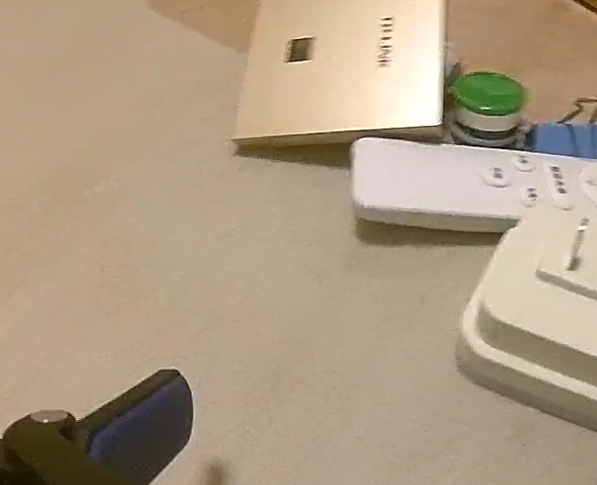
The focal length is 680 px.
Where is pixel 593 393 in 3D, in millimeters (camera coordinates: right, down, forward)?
(83, 44, 177)

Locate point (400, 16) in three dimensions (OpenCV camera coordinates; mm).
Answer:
(42, -97, 276)

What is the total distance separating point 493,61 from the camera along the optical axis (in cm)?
33.4

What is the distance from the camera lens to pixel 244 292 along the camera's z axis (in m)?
0.232

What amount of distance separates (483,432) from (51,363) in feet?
0.460

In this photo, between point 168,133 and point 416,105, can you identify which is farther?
point 168,133

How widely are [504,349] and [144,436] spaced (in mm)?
114

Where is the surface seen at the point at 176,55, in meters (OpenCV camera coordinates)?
(-0.067, -0.098, 0.347)

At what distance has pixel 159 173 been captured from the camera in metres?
0.279

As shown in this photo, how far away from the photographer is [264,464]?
187 mm

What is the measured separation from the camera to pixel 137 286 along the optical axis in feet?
0.777

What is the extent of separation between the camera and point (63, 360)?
215 mm

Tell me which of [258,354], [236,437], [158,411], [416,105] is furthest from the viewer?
[416,105]

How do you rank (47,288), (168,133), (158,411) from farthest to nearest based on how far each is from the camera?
(168,133), (47,288), (158,411)

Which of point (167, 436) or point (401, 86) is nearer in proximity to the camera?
point (167, 436)

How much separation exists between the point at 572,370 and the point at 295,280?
0.326ft

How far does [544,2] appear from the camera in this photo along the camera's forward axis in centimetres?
38.6

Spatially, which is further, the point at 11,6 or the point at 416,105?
the point at 11,6

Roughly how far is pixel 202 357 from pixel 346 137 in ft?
0.348

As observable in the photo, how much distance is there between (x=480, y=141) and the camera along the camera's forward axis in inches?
10.25

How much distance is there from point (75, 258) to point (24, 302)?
2.7 centimetres

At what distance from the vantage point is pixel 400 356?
0.210 metres

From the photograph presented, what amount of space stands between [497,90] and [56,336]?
0.193m
